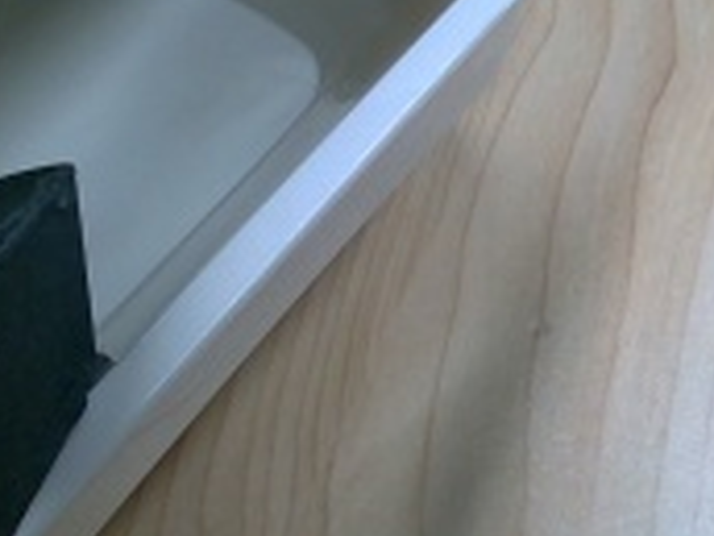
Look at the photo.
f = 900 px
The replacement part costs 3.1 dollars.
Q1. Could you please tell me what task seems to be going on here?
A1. Unclear, perhaps handling a pale tray-like object

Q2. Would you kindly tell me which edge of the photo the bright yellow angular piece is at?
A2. The angular piece at the left edge is dark, nearly black, rather than bright yellow.

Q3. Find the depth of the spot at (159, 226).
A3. 17.3cm.

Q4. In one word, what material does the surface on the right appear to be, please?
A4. Wood

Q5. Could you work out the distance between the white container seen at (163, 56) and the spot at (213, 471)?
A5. 8.8cm.

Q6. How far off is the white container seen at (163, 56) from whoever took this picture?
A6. 18.9cm.

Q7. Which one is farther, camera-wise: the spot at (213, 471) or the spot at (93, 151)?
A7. The spot at (93, 151).

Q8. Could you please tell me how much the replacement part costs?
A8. 3.1 dollars

